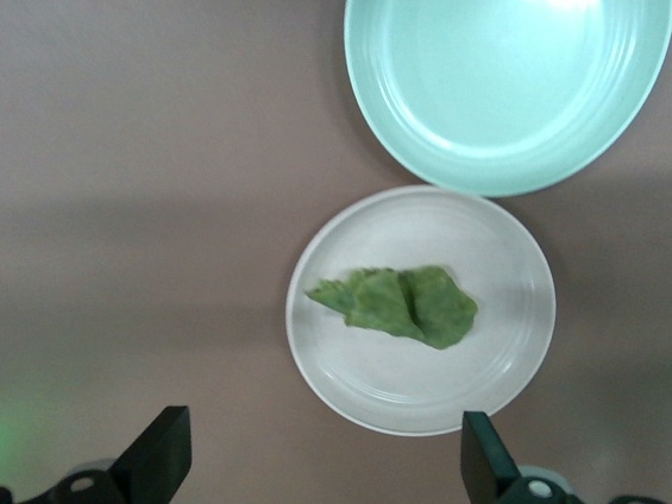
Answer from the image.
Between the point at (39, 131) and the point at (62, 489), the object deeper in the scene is the point at (39, 131).
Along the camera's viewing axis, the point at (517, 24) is 286 millimeters out.
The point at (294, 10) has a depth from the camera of 295 millimeters.
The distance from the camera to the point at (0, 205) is 345 millimeters.
